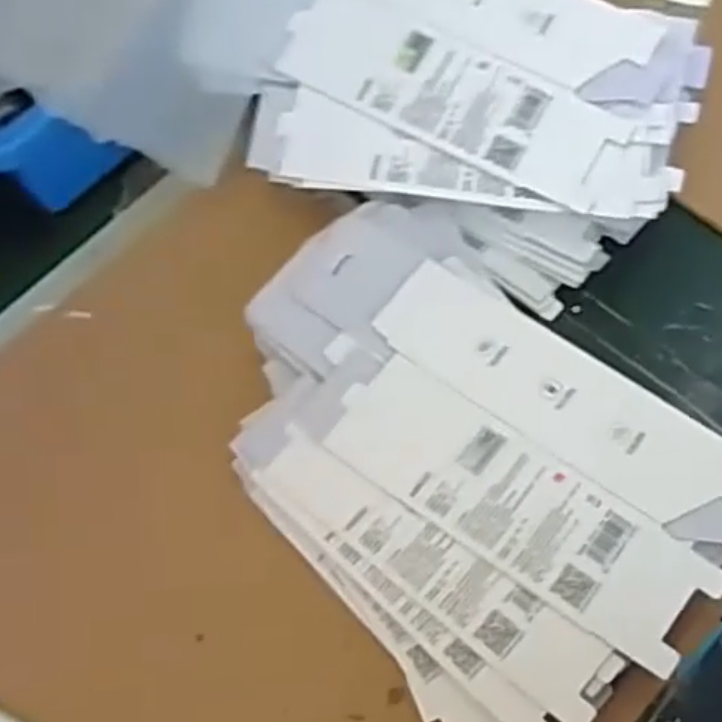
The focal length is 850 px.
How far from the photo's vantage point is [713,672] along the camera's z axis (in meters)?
1.041

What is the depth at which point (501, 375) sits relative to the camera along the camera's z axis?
44.2cm

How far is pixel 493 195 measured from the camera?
499 millimetres

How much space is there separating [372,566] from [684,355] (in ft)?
0.744

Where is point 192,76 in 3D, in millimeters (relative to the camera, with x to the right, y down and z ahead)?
(-92, -161, 553)

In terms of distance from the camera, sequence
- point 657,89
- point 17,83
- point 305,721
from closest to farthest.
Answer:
point 305,721
point 657,89
point 17,83

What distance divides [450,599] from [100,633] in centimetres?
18.5

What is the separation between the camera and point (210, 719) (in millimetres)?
428

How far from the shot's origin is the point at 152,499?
479mm

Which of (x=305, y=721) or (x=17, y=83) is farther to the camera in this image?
(x=17, y=83)

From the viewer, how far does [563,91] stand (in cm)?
49.7

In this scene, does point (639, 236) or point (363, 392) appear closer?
point (363, 392)

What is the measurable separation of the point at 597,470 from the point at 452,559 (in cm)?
8.5

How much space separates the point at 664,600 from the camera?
14.60 inches

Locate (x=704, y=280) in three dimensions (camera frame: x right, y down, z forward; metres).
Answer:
(0.212, -0.049, 0.509)

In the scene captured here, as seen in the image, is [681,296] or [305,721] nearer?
[305,721]

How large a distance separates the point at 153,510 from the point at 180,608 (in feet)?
0.183

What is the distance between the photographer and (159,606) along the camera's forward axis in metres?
0.456

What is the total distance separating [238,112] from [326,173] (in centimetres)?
6.6

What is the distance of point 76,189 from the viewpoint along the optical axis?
1.981 ft

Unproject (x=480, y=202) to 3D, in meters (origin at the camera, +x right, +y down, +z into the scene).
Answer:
(0.072, -0.088, 0.503)

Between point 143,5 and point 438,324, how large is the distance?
0.873ft

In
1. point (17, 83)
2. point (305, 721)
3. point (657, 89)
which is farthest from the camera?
point (17, 83)
